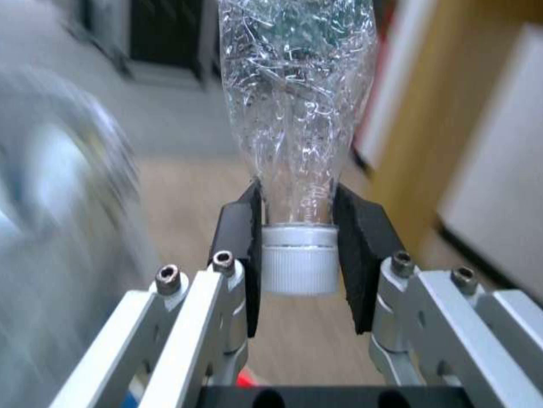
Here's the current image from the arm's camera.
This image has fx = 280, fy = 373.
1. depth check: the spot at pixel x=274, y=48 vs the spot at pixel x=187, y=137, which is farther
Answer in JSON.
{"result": "spot at pixel x=187, y=137"}
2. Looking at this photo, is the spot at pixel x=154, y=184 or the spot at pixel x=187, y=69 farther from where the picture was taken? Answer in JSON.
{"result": "spot at pixel x=187, y=69"}
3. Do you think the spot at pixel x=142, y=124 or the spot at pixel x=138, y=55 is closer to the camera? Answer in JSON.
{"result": "spot at pixel x=142, y=124"}
